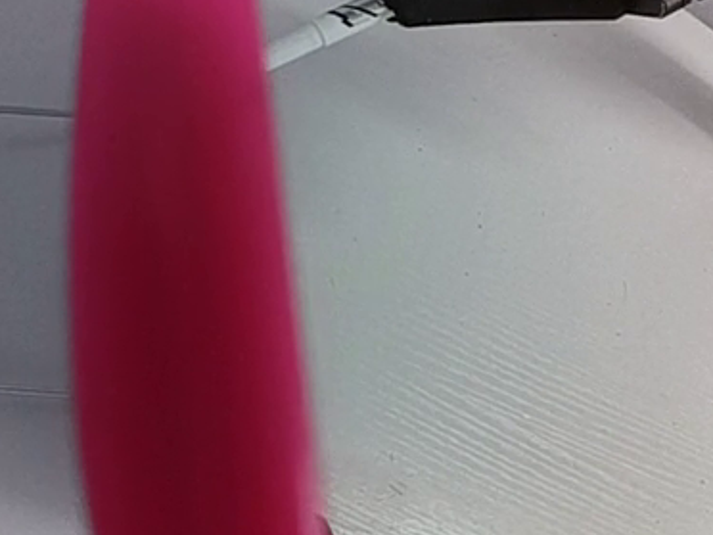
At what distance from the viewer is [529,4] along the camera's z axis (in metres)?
0.20

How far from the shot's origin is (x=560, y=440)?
13.70 inches

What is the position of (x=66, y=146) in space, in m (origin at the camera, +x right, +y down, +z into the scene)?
(-0.159, -0.065, 0.328)

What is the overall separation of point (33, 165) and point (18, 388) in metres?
0.12

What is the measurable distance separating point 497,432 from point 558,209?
156mm

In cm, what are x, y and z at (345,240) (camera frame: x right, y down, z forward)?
(-0.6, -1.5, 35.7)

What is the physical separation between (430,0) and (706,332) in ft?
1.11

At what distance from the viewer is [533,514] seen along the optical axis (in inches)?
12.81

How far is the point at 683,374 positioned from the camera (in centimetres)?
39.4

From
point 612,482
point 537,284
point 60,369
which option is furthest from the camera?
point 537,284

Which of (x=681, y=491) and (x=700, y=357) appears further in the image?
(x=700, y=357)

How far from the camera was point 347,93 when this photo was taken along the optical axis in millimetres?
402

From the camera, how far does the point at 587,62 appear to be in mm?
494

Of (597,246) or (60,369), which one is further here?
(597,246)

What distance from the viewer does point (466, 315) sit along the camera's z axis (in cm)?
36.2

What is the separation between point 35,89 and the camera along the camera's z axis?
0.34 m

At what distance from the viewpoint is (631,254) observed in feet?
1.38

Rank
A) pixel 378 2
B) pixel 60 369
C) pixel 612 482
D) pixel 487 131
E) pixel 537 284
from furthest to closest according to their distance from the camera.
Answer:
pixel 487 131 → pixel 537 284 → pixel 612 482 → pixel 60 369 → pixel 378 2

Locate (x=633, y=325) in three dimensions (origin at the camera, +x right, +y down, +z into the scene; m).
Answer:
(0.179, 0.039, 0.397)

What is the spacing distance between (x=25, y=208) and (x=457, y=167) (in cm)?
25.5

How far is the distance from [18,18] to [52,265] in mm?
176

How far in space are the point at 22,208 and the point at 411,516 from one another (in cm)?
25.2
